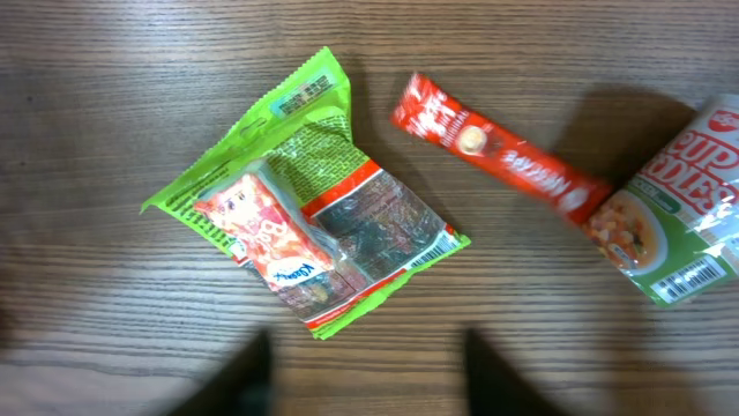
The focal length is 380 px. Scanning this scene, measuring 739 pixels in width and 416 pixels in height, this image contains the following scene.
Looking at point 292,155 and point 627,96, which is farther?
point 627,96

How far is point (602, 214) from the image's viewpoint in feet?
0.774

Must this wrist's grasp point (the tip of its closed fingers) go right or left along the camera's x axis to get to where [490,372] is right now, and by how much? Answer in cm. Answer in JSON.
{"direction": "right", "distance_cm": 2.3}

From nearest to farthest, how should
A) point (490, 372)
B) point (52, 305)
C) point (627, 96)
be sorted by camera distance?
1. point (490, 372)
2. point (627, 96)
3. point (52, 305)

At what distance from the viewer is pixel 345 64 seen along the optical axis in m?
0.235

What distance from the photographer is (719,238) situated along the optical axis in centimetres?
19.4

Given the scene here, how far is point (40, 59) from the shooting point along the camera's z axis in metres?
0.232

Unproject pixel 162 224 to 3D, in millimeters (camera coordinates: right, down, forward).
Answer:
(-152, 11, 271)

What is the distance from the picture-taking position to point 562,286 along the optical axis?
0.293m

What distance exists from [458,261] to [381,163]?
0.097 metres

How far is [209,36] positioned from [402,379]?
11.79 inches

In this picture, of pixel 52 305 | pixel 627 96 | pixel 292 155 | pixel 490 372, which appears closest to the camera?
pixel 490 372

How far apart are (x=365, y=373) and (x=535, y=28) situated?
289 millimetres

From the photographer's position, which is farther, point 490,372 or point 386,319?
point 386,319

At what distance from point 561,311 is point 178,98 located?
0.324 m

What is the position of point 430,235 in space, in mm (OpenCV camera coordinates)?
(40, 17, 252)

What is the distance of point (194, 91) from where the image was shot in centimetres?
24.0

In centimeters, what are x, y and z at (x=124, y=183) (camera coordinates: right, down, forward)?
(-17.2, -1.8, 26.0)

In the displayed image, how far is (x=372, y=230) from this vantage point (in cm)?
24.5

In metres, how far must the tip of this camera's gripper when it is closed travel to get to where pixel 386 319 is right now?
0.214

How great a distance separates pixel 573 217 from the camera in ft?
0.875

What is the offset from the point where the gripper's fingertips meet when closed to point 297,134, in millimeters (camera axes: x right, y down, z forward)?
(-42, -77, 123)

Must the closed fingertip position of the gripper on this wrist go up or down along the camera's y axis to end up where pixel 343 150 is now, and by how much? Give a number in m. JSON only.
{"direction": "up", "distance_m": 0.068}

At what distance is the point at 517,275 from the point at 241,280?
8.38 inches

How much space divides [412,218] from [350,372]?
15.7 cm

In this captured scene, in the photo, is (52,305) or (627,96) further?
(52,305)

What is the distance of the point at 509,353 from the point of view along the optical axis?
316 mm
